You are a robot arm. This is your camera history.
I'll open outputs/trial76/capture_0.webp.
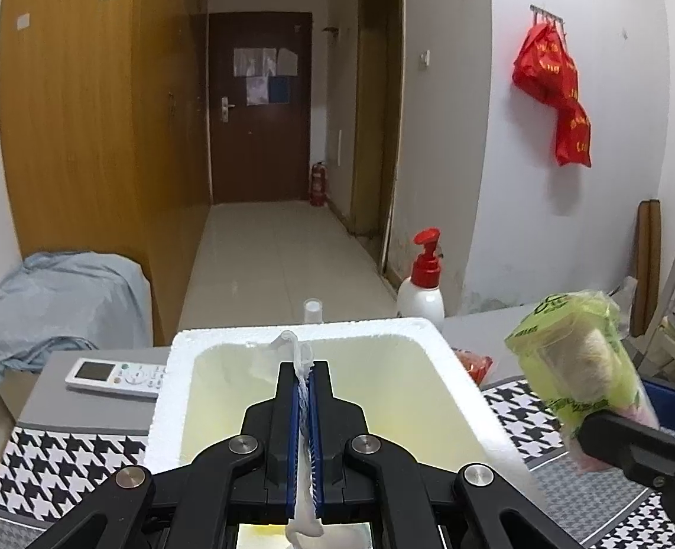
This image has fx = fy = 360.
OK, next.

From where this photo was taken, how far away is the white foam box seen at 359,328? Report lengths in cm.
24.5
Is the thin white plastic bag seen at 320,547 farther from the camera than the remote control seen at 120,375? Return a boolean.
false
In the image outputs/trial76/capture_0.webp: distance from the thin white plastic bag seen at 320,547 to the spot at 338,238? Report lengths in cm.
283.1
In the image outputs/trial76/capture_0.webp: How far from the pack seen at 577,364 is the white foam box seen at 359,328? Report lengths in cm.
16.2
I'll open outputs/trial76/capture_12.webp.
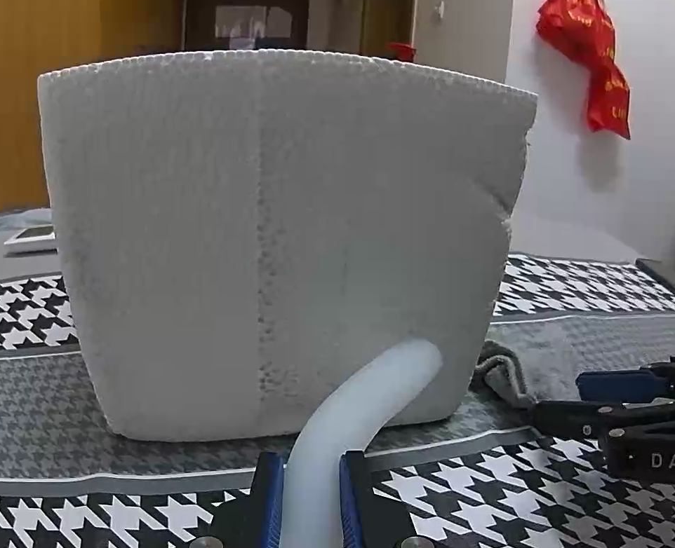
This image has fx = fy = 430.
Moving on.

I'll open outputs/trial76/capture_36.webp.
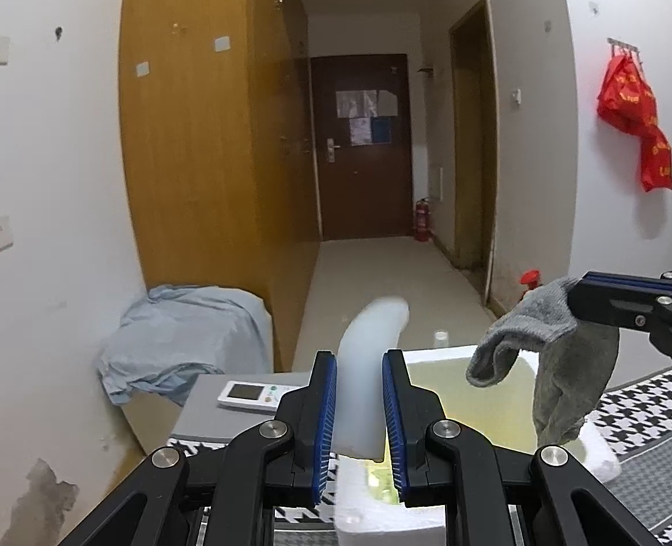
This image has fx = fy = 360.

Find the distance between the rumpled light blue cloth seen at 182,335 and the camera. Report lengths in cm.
113.5
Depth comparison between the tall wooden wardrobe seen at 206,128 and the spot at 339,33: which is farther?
spot at 339,33
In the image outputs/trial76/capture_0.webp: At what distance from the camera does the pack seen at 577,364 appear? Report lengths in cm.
9.7
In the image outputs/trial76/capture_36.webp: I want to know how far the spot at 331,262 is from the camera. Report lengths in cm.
327.0
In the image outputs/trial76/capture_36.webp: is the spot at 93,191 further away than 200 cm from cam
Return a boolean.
false
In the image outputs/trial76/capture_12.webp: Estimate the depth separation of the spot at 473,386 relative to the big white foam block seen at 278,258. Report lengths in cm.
9.0
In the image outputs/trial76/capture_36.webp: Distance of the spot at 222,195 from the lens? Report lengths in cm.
129.7
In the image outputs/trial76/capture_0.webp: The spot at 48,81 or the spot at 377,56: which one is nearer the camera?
spot at 48,81
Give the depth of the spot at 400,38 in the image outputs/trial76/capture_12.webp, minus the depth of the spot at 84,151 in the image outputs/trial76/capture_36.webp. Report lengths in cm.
126.2
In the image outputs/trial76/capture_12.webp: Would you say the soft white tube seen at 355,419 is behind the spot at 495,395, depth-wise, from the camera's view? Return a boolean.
false
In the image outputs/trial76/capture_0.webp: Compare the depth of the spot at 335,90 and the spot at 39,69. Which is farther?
spot at 335,90
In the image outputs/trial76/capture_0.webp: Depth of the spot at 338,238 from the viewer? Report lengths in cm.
289.6
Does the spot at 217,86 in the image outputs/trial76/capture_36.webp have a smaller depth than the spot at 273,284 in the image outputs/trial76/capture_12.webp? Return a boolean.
false
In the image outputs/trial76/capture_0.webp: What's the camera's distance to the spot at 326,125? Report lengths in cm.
355.2
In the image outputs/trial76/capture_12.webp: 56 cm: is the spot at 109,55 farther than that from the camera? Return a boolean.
true
